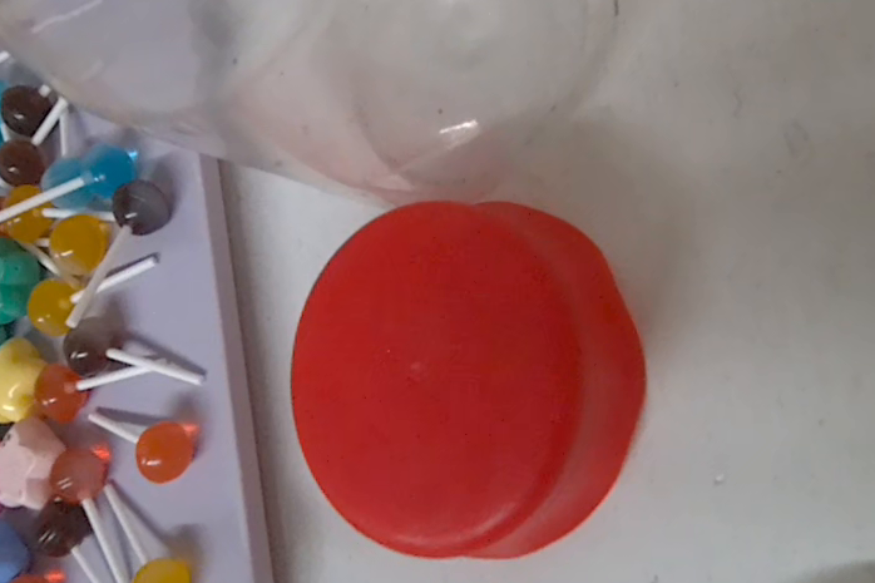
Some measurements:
[request] Width across the red lid, please. Give it in metres.
[reply] 0.070
